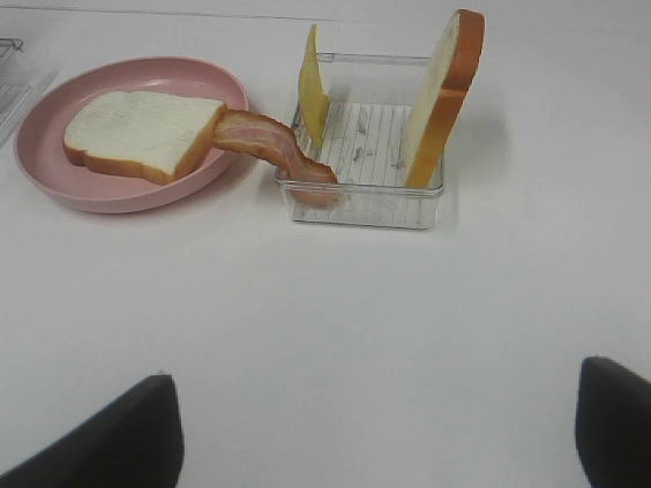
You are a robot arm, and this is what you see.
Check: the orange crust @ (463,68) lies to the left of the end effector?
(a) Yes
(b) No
b
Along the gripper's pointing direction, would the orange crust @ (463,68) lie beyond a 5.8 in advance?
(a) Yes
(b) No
a
